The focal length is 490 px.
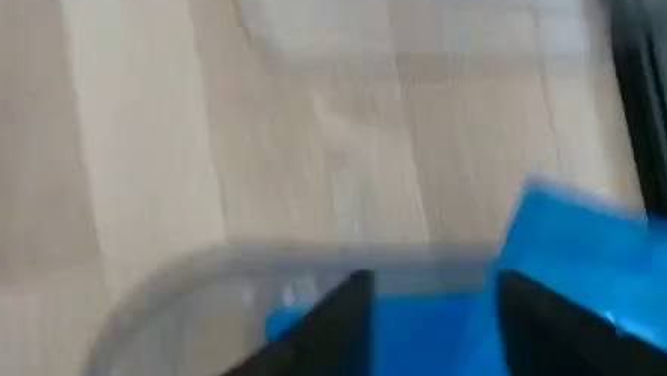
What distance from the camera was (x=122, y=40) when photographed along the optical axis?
0.691 ft

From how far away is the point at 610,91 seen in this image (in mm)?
297

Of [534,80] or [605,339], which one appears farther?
[534,80]

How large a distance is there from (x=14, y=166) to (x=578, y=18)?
30.7 centimetres

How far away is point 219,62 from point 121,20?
0.040 metres

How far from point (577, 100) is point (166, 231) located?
242 millimetres

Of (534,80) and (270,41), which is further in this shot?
(534,80)

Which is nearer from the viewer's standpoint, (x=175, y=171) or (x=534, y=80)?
(x=175, y=171)

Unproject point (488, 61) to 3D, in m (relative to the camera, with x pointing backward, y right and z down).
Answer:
(-0.270, 0.087, -0.071)

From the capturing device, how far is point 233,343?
203 millimetres

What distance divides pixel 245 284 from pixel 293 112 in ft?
0.260

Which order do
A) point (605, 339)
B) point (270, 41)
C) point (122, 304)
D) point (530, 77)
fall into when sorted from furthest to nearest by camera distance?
1. point (530, 77)
2. point (270, 41)
3. point (122, 304)
4. point (605, 339)

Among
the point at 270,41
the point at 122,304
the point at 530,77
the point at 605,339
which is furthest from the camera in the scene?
the point at 530,77

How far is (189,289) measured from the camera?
20.2cm

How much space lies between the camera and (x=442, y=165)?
250mm

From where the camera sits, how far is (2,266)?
7.24 inches

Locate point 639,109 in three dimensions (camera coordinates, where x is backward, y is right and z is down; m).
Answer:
(-0.287, 0.190, -0.049)

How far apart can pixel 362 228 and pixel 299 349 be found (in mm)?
163

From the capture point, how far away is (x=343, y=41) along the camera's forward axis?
243 mm

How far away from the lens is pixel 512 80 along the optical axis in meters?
0.274

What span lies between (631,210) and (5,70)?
325mm

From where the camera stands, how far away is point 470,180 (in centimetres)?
25.3

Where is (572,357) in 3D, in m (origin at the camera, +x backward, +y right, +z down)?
(-0.067, 0.035, 0.025)
